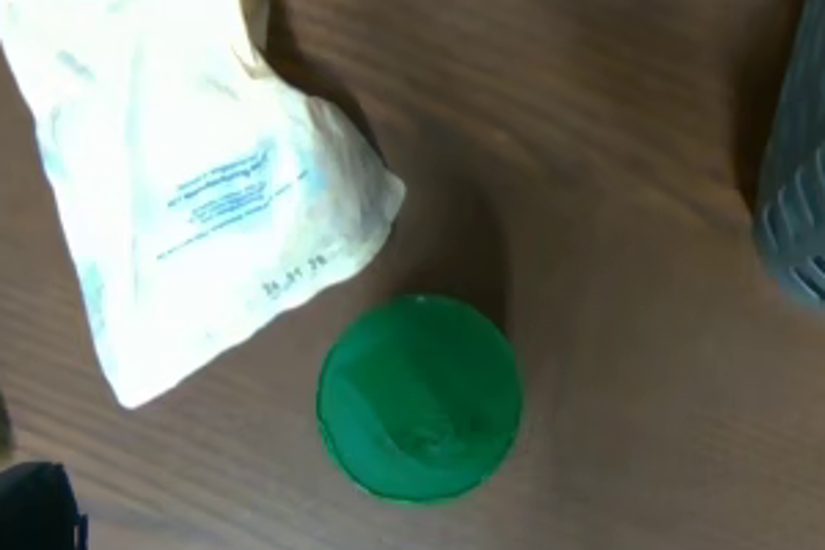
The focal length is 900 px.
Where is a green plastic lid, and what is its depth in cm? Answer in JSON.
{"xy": [419, 380], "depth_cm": 28.2}
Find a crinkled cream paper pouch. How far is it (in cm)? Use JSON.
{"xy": [229, 196], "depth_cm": 33.5}
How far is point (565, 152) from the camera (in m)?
0.397
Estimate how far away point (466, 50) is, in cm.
40.6
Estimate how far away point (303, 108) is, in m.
0.332
